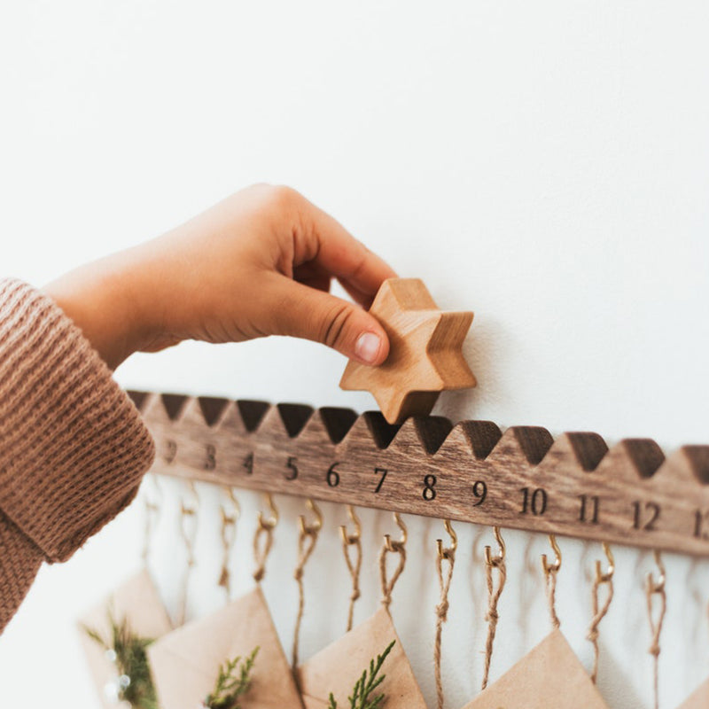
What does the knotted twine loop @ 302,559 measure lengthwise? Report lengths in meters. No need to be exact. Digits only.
0.07
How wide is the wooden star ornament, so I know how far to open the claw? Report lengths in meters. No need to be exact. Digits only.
0.05
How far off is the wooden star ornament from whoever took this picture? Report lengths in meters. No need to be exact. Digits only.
0.48
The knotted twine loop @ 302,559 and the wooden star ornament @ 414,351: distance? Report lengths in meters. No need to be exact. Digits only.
0.12
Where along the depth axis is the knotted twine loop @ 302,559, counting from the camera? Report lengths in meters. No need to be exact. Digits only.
0.54
